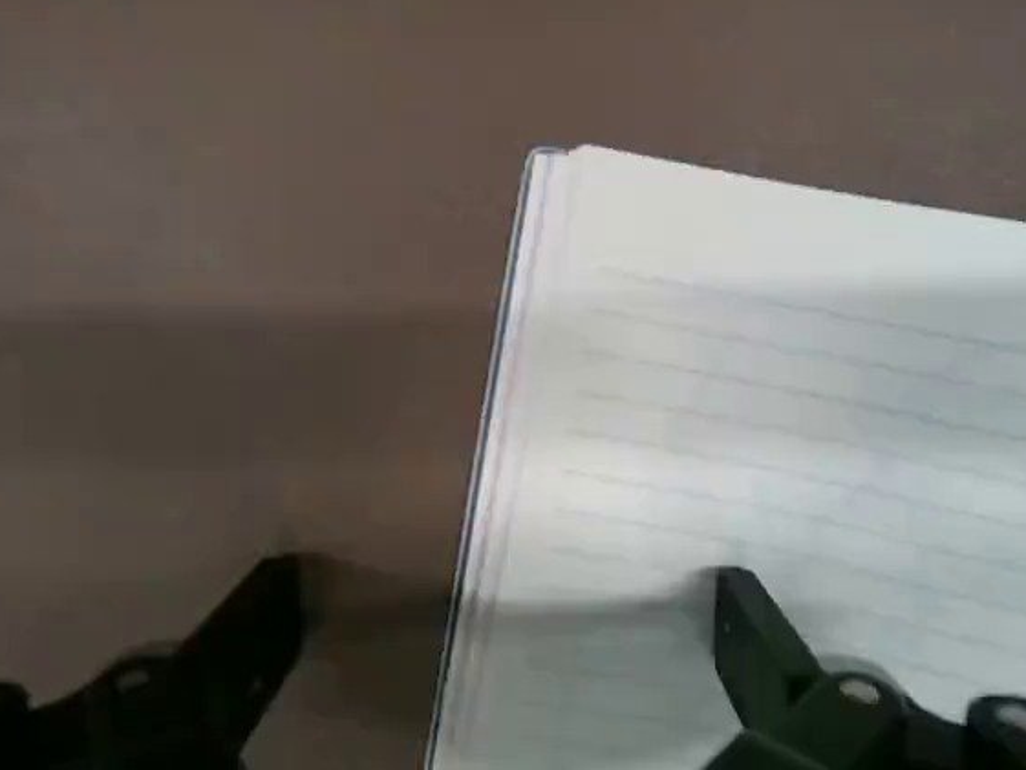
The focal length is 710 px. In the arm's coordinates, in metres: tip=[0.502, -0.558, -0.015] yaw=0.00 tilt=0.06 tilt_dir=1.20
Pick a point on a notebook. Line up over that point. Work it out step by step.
Notebook: at (858, 399)
Where the gripper would land: (512, 571)
Offset right in the picture ≈ 0.067 m
Offset up in the picture ≈ 0.040 m
Picture right, in the arm's axes = (cos(yaw), sin(yaw)) = (cos(0.00), sin(0.00)) = (1.000, 0.000)
Picture up, in the arm's axes = (-sin(yaw), cos(yaw)) = (0.000, 1.000)
Move = offset right × picture right + offset up × picture up = 0.067 × (1.000, 0.000) + 0.040 × (0.000, 1.000) = (0.067, 0.040) m
Goal = tip + move = (0.502, -0.558) + (0.067, 0.040) = (0.569, -0.518) m
Length of the move = √(0.067² + 0.040²) = 0.078 m
Lined up to begin with (within 0.02 m)? 0.078 ≥ 0.02, so no
